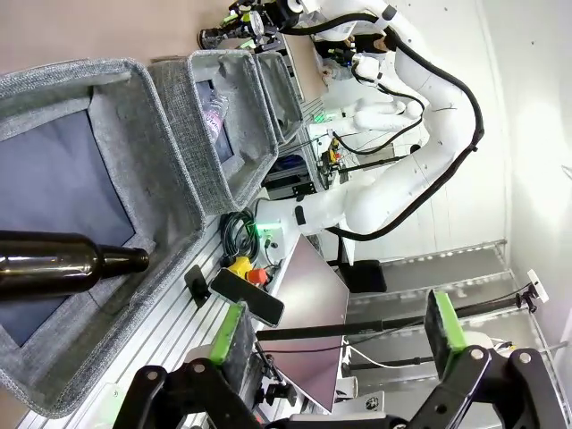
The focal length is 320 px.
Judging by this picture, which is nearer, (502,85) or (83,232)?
(83,232)

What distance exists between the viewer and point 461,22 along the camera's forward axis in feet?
8.35

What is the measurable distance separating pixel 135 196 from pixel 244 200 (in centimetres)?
15.4

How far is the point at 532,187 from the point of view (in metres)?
2.46

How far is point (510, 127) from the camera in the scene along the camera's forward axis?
2.67m

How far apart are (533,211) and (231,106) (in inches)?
124.61

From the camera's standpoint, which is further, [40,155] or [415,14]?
[415,14]

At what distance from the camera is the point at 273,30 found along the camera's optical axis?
24.46 inches

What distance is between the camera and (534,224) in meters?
2.53

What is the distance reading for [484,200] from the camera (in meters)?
3.26

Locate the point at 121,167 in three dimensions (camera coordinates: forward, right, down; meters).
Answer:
(0.351, -0.197, -0.062)

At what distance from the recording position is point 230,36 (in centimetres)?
58.8

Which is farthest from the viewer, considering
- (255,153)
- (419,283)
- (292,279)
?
(419,283)

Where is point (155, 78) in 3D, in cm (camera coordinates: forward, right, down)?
(35.7, -16.5, -17.7)

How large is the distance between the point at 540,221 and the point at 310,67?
2.50 meters

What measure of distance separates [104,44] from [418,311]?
135.06 inches

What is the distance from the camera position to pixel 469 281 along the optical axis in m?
3.15

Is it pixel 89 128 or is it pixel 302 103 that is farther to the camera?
pixel 302 103

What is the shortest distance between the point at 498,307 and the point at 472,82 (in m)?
3.17

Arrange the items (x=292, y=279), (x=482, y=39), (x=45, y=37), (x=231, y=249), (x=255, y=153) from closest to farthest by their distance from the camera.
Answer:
(x=45, y=37), (x=255, y=153), (x=231, y=249), (x=292, y=279), (x=482, y=39)

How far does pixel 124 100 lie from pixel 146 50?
163 mm

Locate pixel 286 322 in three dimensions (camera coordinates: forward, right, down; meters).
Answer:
(0.914, 0.000, 0.300)

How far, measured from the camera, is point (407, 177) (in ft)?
2.54
